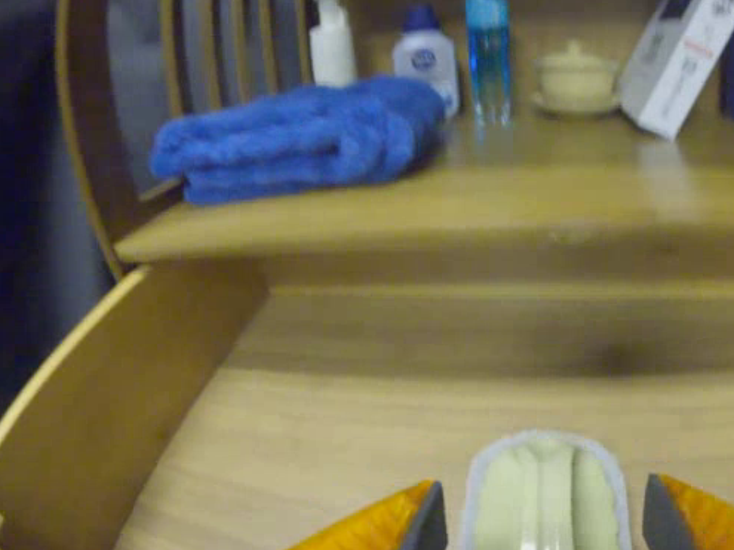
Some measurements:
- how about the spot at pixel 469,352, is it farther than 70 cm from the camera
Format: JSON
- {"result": false}
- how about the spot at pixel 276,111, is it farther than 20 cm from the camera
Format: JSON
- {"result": true}
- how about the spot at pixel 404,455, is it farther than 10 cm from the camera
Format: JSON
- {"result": true}
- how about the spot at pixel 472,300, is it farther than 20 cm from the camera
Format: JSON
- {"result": true}
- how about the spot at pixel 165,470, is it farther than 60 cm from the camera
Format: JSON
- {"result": false}
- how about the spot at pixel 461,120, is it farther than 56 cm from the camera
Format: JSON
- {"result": false}
